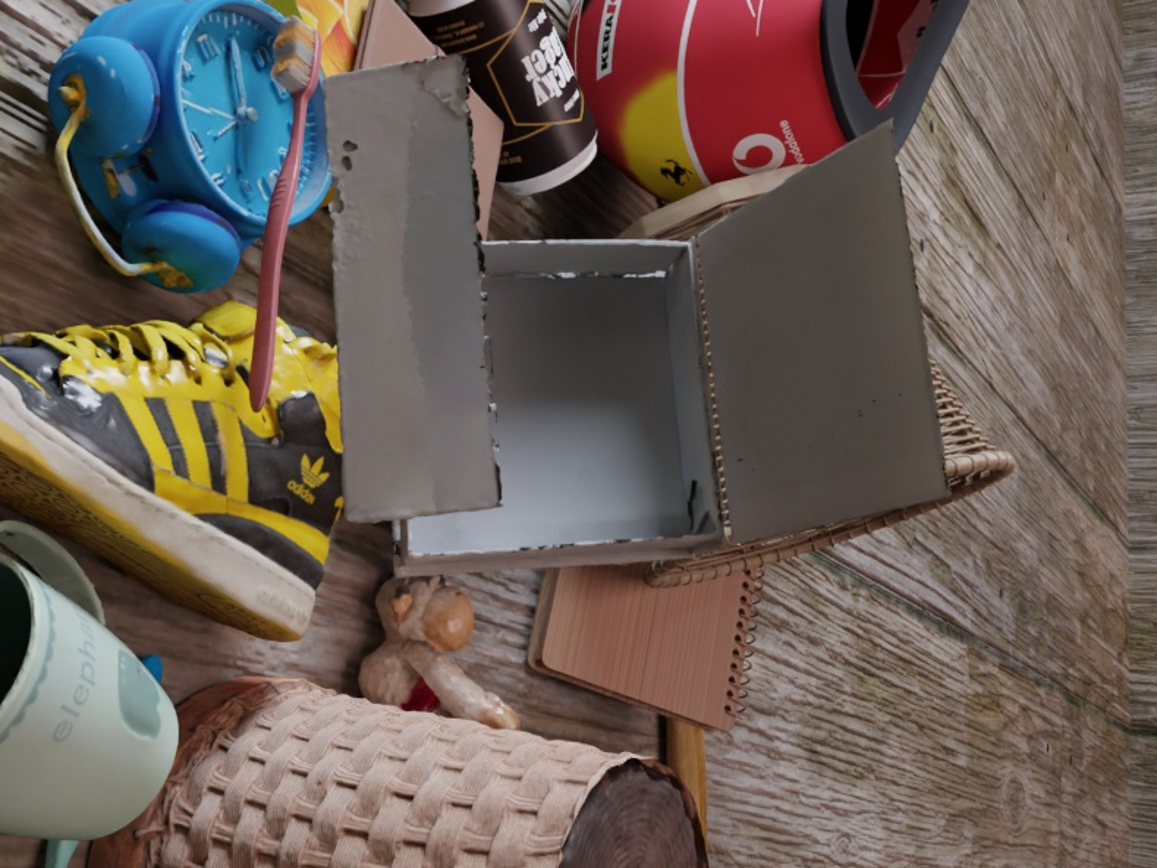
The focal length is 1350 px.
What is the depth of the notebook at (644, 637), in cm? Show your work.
Opposite edges: (528, 646), (750, 646)
True size across the view ≈ 14.7 cm
Size in pixels = 750 - 528 = 222 px
Distance from the camera = focal length × true size / size in pixels = 1350 × 14.7 / 222 = 89.4 cm
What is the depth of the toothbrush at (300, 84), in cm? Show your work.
Opposite edges: (293, 16), (263, 409)
True size across the view ≈ 16.0 cm
Size in pixels = √((293 - 263)² + (409 - 16)²) = 394 px
Distance from the camera = focal length × true size / size in pixels = 1350 × 16.0 / 394 = 54.8 cm
